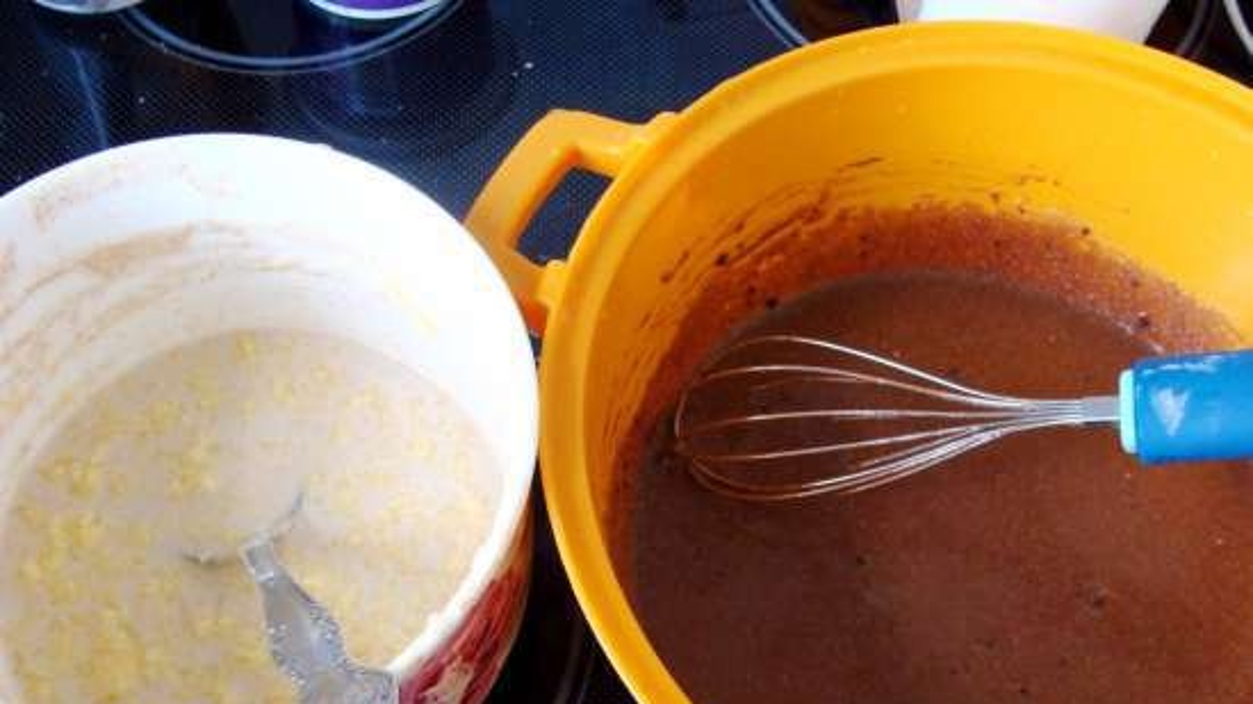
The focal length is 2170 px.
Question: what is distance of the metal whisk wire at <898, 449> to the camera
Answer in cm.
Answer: 70.4

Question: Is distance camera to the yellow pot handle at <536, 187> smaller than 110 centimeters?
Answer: Yes

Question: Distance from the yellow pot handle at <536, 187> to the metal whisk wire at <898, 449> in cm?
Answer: 15.8

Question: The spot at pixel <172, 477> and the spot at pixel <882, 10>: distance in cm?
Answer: 31.0

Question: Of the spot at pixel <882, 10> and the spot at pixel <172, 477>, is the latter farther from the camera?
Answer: No

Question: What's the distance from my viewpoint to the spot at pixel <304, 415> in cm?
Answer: 65.5

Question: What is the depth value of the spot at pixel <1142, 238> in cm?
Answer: 72.3

